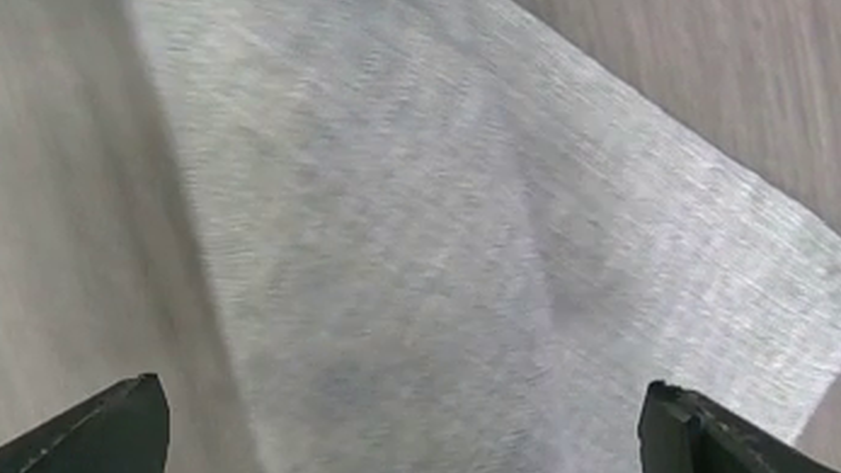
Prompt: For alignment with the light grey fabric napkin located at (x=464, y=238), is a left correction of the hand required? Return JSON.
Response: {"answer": false}

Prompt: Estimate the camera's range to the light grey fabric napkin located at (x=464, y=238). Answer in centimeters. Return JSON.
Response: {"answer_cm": 19.2}

